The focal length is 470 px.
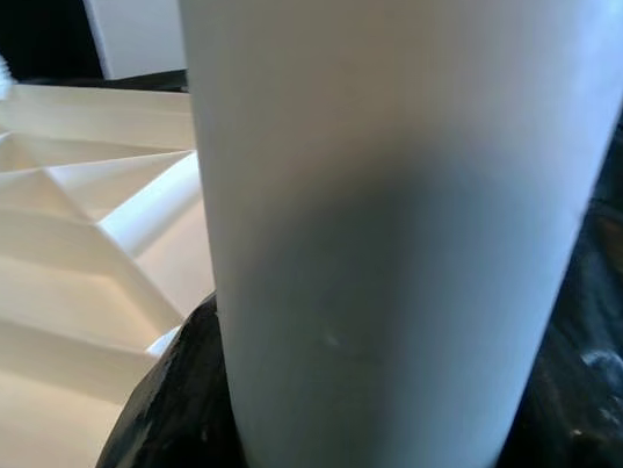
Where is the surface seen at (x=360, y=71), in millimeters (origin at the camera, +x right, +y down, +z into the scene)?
(4, -15, 43)

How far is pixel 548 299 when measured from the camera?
53mm

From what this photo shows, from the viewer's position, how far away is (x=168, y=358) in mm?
65

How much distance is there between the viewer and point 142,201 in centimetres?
23.4

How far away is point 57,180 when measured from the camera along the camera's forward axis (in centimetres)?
27.3

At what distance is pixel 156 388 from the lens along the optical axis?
0.200ft

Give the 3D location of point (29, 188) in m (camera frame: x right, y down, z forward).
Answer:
(-0.165, -0.026, 0.270)

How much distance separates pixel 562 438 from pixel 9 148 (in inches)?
14.54

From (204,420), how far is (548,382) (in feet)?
0.141

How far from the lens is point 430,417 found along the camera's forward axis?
5.1 cm

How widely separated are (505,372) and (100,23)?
74.2 cm

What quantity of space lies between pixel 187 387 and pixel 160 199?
0.655 feet

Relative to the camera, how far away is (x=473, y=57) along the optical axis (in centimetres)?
4.2

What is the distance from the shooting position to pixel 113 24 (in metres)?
0.651

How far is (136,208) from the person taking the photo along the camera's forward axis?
0.228 meters

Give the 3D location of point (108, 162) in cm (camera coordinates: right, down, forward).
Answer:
(-12.9, -4.5, 29.5)
